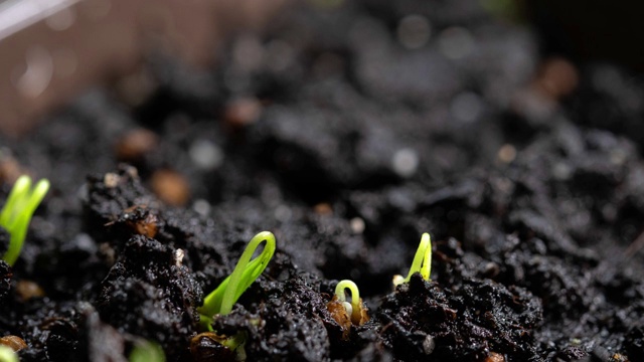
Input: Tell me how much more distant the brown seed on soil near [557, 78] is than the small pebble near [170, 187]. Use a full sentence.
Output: The front-to-back separation from the small pebble near [170, 187] back to the brown seed on soil near [557, 78] is 1.3 inches.
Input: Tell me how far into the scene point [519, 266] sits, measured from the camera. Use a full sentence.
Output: Along the camera's viewing axis, point [519, 266] is 5.2 inches out.
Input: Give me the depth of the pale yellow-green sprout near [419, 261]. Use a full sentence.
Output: The pale yellow-green sprout near [419, 261] appears at a camera distance of 4.9 inches.
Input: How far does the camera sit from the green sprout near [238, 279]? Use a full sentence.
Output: In camera coordinates, the green sprout near [238, 279] has a depth of 4.8 inches.
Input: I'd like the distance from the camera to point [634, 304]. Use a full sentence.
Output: From the viewpoint of this photo, point [634, 304] is 5.3 inches away.
